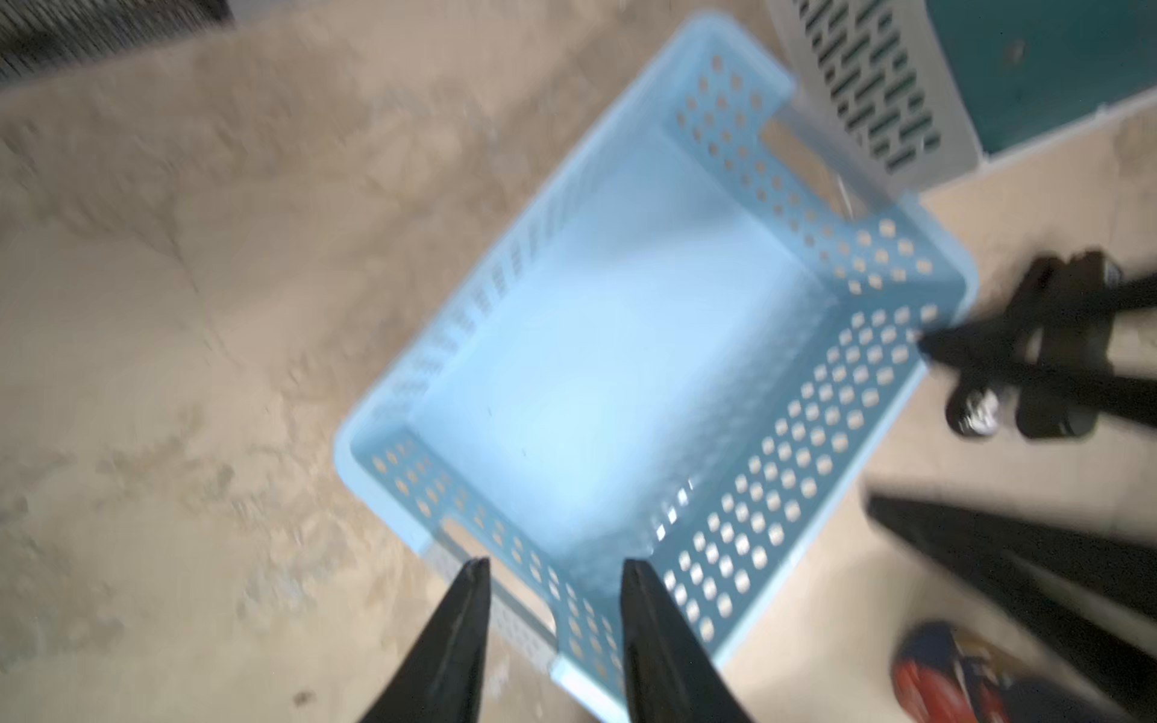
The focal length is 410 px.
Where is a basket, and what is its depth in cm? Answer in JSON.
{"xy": [648, 393], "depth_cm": 27.9}
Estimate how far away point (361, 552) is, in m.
0.260
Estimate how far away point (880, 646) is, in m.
0.289
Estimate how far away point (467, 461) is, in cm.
26.5
